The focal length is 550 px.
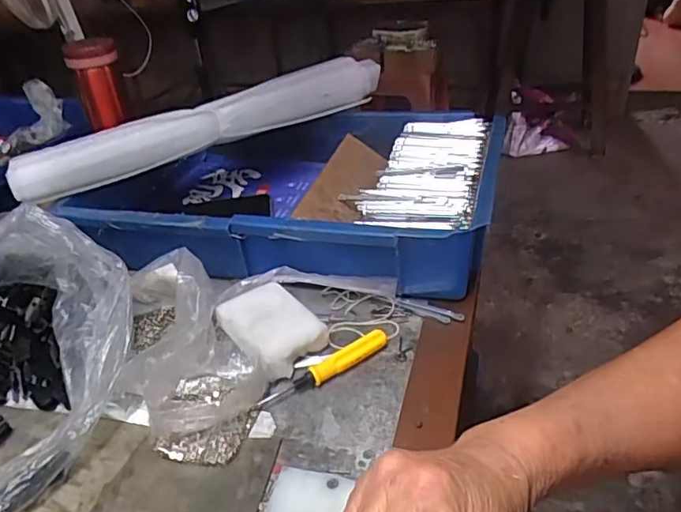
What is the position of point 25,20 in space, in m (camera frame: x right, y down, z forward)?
(-0.916, -0.685, 1.579)

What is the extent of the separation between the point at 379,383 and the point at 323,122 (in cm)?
35.4

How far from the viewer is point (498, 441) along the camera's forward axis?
0.271 metres

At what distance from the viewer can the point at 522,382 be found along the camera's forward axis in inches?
46.74

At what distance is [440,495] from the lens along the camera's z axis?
8.41 inches

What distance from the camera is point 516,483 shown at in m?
0.247

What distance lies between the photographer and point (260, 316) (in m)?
0.435

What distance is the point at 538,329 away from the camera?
1.288m

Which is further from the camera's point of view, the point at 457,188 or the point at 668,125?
the point at 668,125

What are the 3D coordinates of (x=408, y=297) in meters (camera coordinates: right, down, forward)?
(0.059, 0.036, 0.478)

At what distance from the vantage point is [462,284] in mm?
462

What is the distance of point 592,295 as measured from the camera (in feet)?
4.521

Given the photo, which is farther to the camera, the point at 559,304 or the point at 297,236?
the point at 559,304

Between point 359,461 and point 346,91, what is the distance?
44.8 centimetres

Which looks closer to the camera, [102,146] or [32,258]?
[32,258]

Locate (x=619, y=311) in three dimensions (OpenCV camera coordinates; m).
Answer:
(0.667, 0.133, 1.316)

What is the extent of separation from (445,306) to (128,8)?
5.505ft

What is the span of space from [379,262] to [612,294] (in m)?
1.122

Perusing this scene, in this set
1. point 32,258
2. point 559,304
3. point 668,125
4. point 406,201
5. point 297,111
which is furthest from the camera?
point 668,125

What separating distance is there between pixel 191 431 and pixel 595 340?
43.78 inches

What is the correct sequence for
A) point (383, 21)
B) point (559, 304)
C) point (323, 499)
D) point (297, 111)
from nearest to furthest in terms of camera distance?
point (323, 499)
point (297, 111)
point (559, 304)
point (383, 21)

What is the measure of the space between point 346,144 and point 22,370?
1.346ft

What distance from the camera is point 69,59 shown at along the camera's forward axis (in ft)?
2.042
